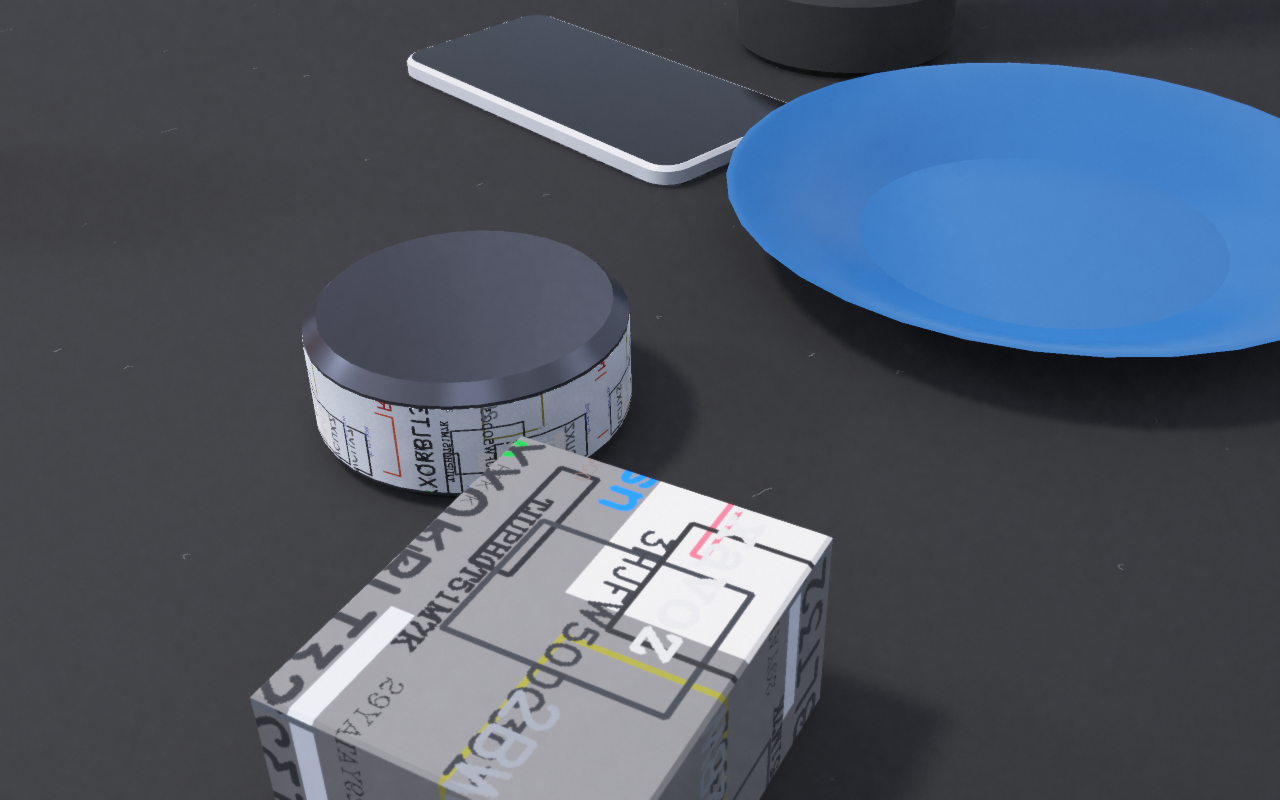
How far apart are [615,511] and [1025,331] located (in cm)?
17.2

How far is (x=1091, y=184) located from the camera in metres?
0.482

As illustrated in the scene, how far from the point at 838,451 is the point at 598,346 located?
0.070 metres

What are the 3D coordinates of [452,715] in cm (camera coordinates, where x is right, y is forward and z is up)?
(-3.1, 23.2, -5.2)

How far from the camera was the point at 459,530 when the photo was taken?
0.888 feet

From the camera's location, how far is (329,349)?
34.5cm

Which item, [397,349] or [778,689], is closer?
[778,689]

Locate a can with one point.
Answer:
[466,357]

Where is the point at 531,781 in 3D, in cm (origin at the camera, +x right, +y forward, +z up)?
(-1.7, 22.0, -6.0)

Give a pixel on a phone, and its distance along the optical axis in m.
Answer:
(597, 96), 0.542 m

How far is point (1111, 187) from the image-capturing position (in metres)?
0.479

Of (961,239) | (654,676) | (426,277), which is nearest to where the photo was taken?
(654,676)

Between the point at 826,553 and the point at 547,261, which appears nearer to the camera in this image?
the point at 826,553

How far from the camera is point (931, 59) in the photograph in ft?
1.899

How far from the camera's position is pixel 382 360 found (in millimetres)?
340

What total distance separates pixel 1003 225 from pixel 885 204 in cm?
4.0

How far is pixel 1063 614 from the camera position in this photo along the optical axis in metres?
0.314

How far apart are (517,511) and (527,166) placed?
259 millimetres

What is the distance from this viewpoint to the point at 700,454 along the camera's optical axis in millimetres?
365
